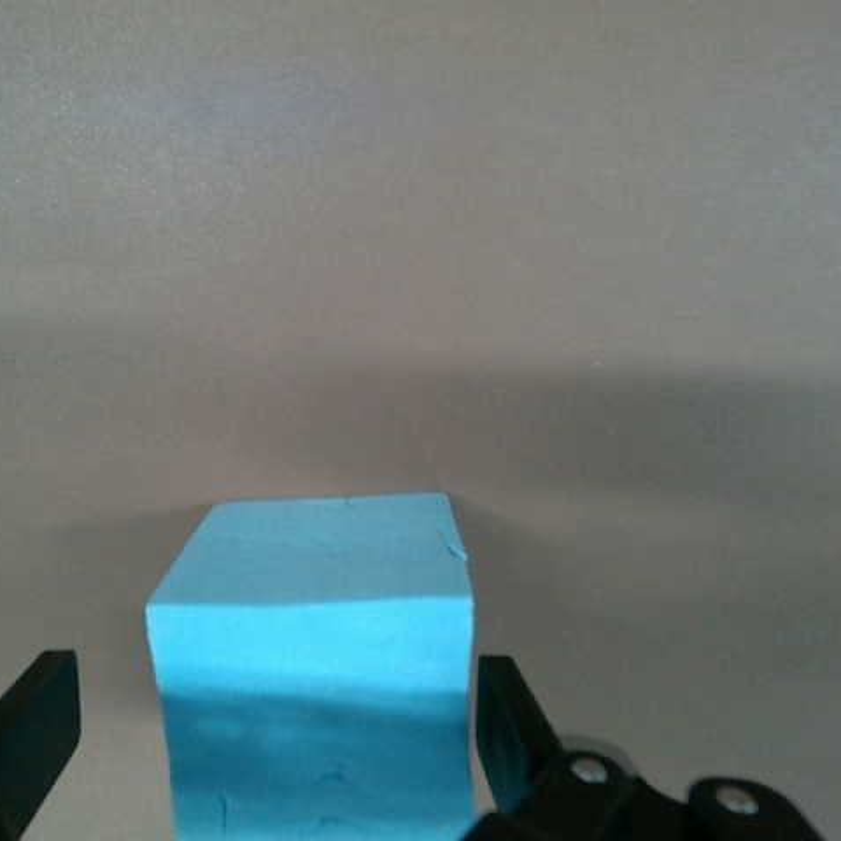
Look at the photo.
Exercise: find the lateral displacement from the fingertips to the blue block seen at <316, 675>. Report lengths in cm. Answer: right by 0.8
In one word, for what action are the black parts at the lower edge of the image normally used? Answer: Gripping
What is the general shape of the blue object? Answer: The blue object is a block resembling a cube, with flat faces and straight edges.
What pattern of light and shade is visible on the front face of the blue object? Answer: The upper part of the front face is bright, while a darker shadow covers the area below it.
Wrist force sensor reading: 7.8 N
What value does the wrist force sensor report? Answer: It reports 7.8 N.
